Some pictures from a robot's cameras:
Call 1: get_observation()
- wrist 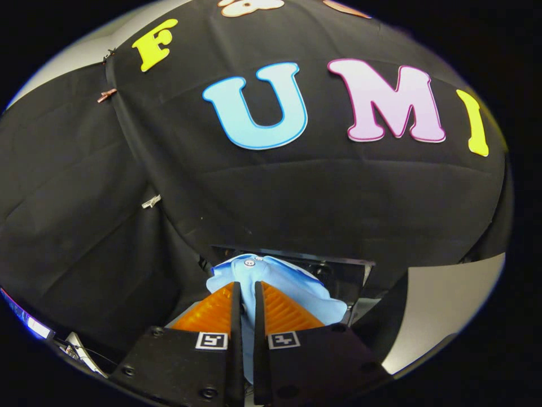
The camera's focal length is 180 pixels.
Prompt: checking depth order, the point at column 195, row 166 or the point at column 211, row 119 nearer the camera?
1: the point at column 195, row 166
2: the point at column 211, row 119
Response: 2

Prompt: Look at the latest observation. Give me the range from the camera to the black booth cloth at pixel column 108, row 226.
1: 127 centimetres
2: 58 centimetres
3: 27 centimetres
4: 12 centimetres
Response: 2

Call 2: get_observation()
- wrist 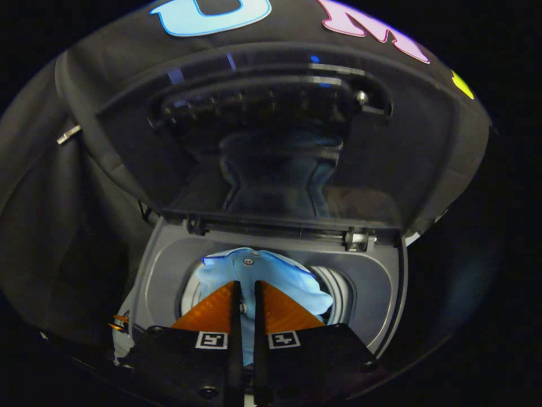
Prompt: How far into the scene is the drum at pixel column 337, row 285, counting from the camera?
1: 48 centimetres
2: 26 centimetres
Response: 2

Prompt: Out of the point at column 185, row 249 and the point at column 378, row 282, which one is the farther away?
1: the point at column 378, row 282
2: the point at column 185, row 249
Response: 2

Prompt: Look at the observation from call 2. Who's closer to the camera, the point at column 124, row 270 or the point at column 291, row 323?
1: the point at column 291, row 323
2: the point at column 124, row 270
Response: 1

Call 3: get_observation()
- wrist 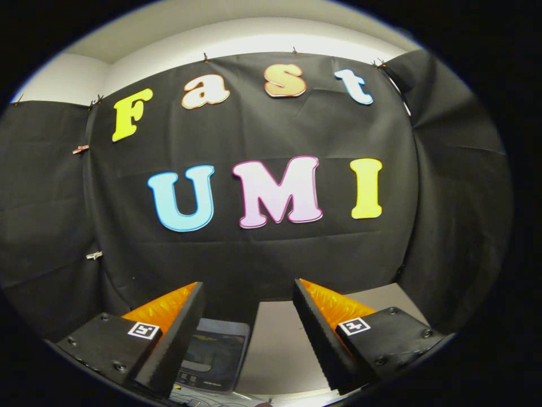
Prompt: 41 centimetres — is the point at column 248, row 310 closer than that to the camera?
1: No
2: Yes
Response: 1

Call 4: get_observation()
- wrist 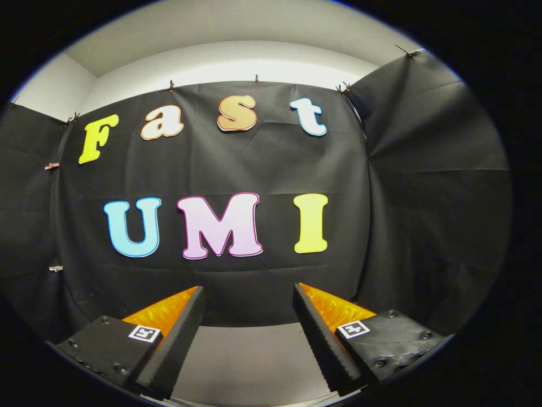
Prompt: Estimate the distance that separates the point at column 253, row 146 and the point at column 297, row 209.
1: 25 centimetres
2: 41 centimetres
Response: 2

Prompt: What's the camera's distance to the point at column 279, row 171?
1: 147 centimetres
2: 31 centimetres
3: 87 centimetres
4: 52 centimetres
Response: 3

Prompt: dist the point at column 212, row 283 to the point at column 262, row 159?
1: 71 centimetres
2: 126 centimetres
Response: 1

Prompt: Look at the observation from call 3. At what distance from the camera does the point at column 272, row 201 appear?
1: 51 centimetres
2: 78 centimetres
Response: 2

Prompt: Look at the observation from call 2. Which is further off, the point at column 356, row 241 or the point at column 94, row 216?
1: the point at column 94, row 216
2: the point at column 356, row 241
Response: 1

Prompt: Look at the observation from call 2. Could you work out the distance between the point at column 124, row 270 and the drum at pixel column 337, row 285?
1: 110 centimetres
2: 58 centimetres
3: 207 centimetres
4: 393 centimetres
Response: 1

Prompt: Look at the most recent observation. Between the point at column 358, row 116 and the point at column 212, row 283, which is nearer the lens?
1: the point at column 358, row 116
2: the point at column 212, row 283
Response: 2

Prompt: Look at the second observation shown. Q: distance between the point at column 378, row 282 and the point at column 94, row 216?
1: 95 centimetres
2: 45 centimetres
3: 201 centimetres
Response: 1

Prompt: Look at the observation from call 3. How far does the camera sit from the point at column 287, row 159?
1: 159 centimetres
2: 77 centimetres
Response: 2

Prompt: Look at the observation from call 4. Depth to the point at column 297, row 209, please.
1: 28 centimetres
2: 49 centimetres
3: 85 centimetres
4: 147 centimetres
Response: 3

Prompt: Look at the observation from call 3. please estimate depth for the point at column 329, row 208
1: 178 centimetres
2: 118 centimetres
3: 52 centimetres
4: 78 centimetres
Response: 4

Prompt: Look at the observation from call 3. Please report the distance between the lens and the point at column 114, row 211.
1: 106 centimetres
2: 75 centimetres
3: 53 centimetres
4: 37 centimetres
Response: 2

